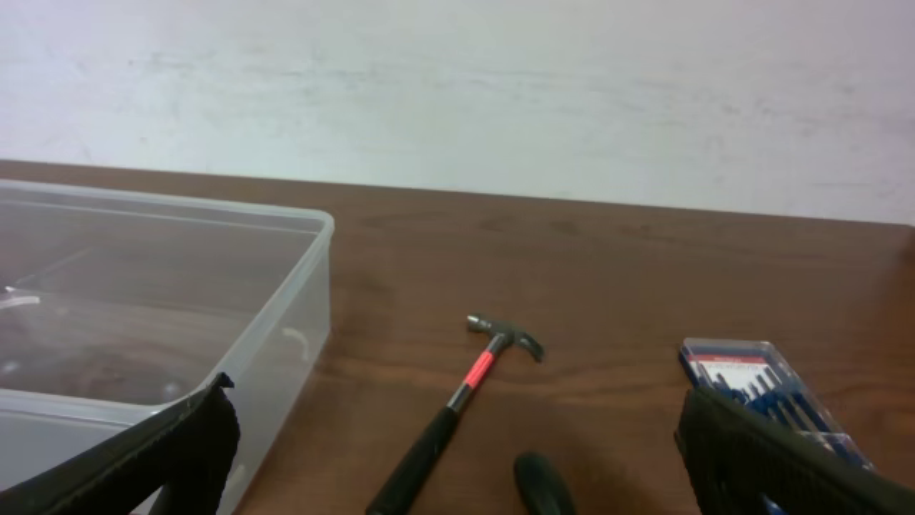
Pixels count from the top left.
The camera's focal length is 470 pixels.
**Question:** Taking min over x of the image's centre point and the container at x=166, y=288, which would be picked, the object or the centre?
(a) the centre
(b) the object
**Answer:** (b) the object

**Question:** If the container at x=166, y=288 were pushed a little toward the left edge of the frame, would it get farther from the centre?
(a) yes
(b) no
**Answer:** (a) yes

